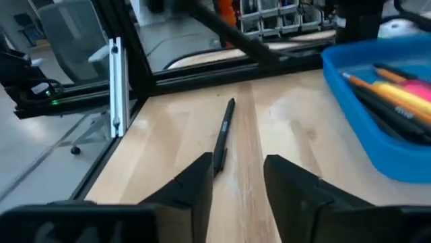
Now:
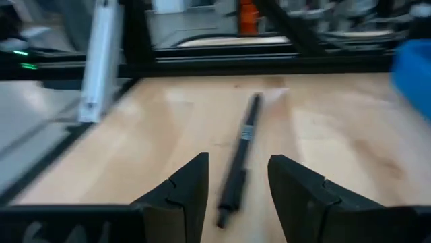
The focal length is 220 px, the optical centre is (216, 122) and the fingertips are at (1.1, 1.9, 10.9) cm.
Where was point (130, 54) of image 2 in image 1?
[134, 81]
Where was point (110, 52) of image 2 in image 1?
[124, 84]
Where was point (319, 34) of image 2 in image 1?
[271, 48]
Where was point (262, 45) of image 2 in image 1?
[234, 59]
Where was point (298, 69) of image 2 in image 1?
[261, 74]
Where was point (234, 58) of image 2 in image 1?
[214, 73]
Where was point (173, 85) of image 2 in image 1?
[172, 100]
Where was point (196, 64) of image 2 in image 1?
[187, 82]
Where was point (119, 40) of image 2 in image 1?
[127, 73]
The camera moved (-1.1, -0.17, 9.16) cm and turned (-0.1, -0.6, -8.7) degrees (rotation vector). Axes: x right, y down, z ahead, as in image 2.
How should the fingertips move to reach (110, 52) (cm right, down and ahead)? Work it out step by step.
In image 1: (124, 84)
Lens distortion: small
Without the rotation = (124, 84) rotated by (0.1, 0.6, 8.7) degrees = (133, 71)
Disparity in x = 133 − 110 = 23 px
Pixels from centre = 133 − 216 = -83 px
Depth = (focal length × move right − pixels from centre × move ahead) ÷ disparity = (220 × (-1.1) − (-83) × 9.16) ÷ 23 = (-242 − (-760.28)) ÷ 23 = 518.28 ÷ 23 = 22.5 cm
Right of the camera ≈ -11.0 cm
Down from the camera ≈ -7.3 cm
Offset = (right, down, depth) − fingertips = (-11.0, -7.3, 22.5) − (1.1, 1.9, 10.9) = (-12.1, -9.2, 11.6) cm
Is that point where the fingertips would close? no
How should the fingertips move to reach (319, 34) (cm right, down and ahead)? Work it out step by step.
In image 1: (271, 48)
Lens distortion: small
Without the rotation = (271, 48) rotated by (0.1, 0.6, 8.7) degrees = (284, 57)
Disparity in x = 284 − 319 = -35 px
Pixels from centre = 284 − 216 = 68 px
Depth = (focal length × move right − pixels from centre × move ahead) ÷ disparity = (220 × (-1.1) − 68 × 9.16) ÷ (-35) = (-242 − 622.88) ÷ (-35) = -864.88 ÷ (-35) = 24.7 cm
Right of the camera ≈ 11.7 cm
Down from the camera ≈ -10.0 cm
Offset = (right, down, depth) − fingertips = (11.7, -10.0, 24.7) − (1.1, 1.9, 10.9) = (10.6, -11.9, 13.8) cm
Is that point where the fingertips would close? no
